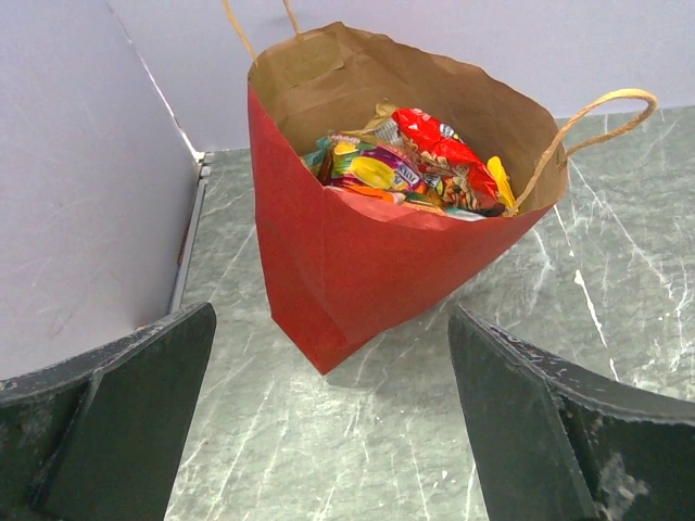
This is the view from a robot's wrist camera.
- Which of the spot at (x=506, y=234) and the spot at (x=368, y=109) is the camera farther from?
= spot at (x=368, y=109)
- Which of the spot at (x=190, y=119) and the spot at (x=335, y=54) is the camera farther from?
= spot at (x=190, y=119)
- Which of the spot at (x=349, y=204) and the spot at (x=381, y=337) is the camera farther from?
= spot at (x=381, y=337)
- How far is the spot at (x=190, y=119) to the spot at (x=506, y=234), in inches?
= 21.7
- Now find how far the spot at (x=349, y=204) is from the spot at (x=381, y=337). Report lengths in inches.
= 10.1
